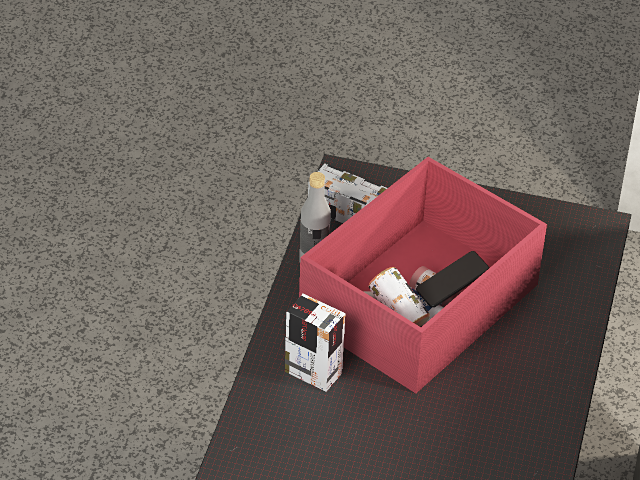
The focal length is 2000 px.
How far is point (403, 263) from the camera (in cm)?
410.0
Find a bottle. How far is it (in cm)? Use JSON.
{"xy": [314, 215], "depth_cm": 398.0}
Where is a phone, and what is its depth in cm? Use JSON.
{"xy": [452, 279], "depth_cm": 394.4}
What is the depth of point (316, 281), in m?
3.87
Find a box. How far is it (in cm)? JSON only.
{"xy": [314, 342], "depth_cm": 377.0}
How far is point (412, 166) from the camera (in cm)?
547.0
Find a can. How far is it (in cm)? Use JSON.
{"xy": [398, 296], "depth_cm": 385.3}
